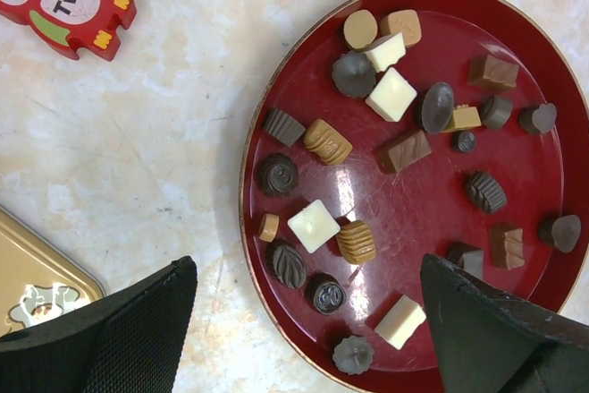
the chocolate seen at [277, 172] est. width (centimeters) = 3
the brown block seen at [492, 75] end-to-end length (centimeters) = 4
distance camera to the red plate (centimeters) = 30
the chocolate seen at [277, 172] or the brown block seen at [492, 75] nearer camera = chocolate
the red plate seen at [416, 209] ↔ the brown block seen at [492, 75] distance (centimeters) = 12
